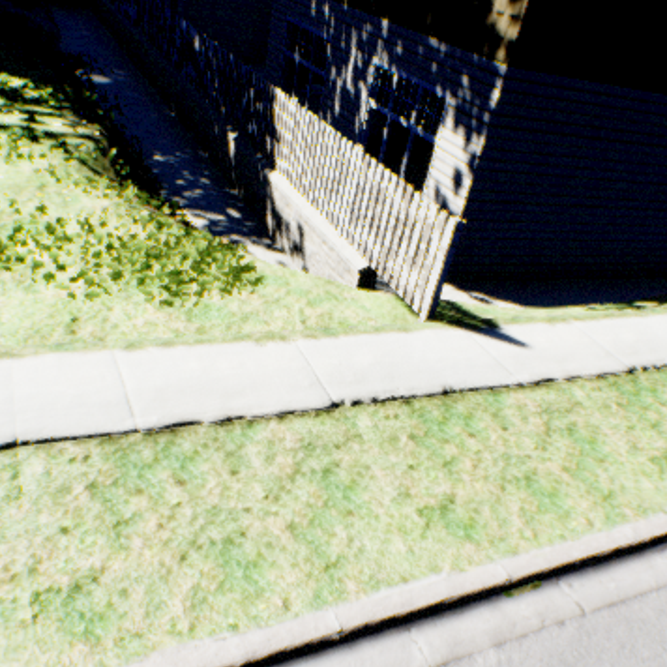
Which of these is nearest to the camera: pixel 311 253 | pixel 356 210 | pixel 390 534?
pixel 390 534

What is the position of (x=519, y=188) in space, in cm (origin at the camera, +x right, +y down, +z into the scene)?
(323, -244, 1085)

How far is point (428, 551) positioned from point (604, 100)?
923 cm

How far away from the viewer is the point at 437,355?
6.66m

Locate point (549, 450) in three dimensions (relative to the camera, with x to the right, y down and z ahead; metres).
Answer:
(2.02, 1.11, 5.49)

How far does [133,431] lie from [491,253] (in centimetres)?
836

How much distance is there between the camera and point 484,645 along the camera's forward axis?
144 inches

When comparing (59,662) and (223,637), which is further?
(223,637)

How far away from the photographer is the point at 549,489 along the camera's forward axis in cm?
499

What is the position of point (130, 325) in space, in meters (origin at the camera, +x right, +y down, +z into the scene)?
(-2.07, -0.05, 6.20)

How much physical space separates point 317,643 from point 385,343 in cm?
374

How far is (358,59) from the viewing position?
44.3 ft

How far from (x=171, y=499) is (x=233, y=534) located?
1.76 ft

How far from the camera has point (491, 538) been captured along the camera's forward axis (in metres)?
4.36

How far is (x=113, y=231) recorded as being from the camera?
8.17 metres

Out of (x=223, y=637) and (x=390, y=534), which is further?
(x=390, y=534)

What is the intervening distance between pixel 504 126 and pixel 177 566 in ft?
28.8

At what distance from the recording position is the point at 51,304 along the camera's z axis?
6262mm

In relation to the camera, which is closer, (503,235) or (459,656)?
(459,656)

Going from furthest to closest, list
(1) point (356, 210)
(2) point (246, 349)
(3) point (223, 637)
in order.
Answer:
1. (1) point (356, 210)
2. (2) point (246, 349)
3. (3) point (223, 637)

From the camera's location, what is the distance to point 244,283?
24.4ft

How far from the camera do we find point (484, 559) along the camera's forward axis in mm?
4168

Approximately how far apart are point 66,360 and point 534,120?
8278 mm
